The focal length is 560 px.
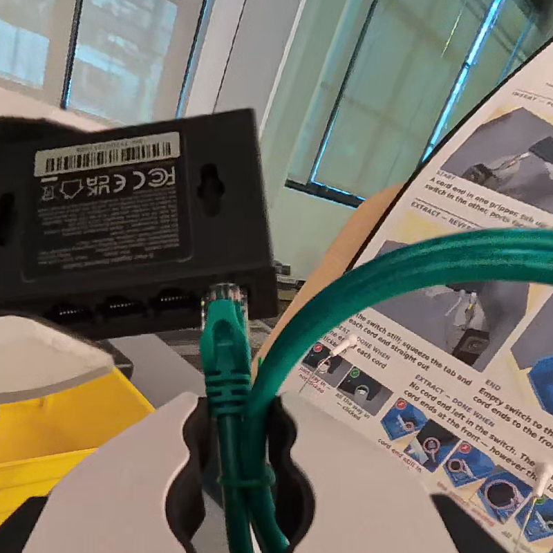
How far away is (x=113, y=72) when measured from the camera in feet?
10.87

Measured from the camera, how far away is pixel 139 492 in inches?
3.44

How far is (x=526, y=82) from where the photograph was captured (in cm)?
52.3

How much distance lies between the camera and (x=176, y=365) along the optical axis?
31.65 inches

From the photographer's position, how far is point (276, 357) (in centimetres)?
12.3

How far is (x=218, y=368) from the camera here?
13.2 cm
